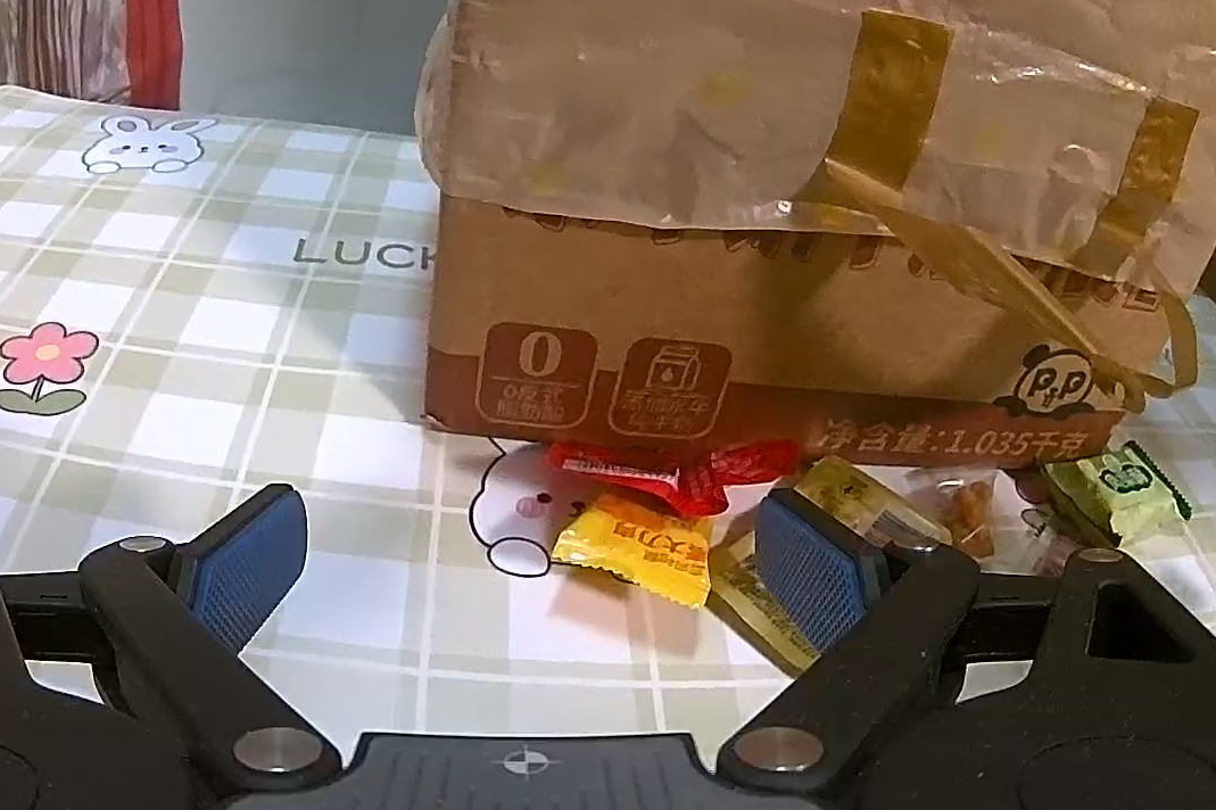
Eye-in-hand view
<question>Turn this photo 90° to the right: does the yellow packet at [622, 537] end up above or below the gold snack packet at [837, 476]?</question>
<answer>above</answer>
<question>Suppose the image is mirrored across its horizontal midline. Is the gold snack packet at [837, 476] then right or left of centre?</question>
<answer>right</answer>
